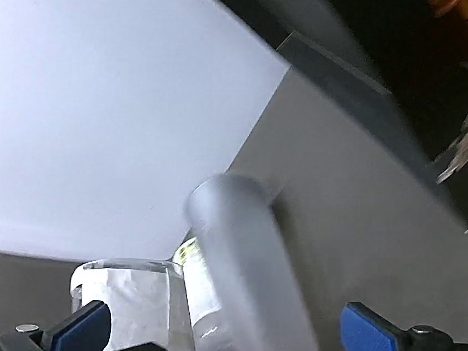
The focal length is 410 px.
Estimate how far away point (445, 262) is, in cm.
22.6
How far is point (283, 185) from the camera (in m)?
0.40
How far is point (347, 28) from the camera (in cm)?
11.7
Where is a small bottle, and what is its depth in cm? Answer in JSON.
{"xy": [263, 312], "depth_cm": 29.2}
